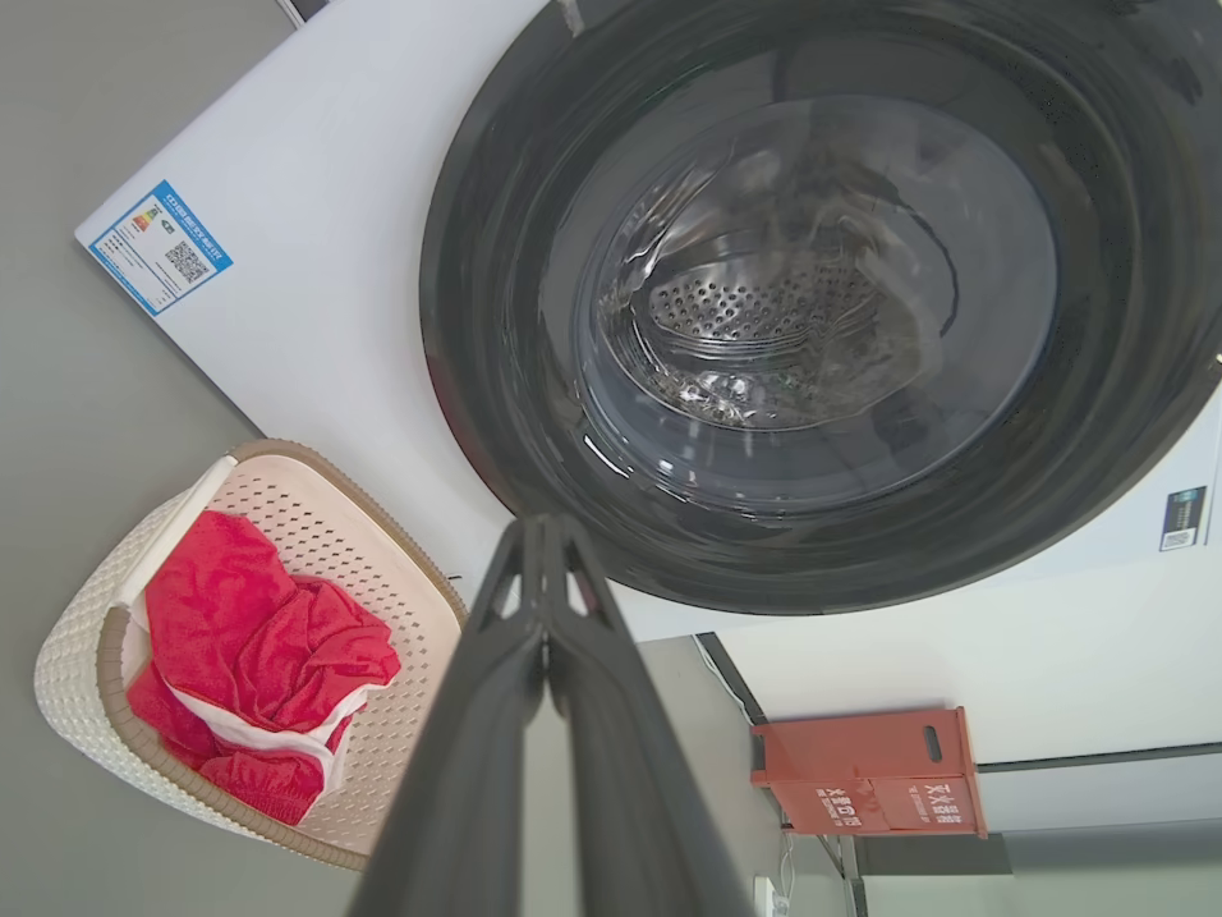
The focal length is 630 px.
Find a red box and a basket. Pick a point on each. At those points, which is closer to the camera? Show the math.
Red box: pixel (866, 769), depth ≈ 161.1 cm
Basket: pixel (81, 691), depth ≈ 35.6 cm
Depths: 35.6 < 161.1
Answer: basket
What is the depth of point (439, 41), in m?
0.35
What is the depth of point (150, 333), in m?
0.55
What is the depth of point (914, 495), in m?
0.46
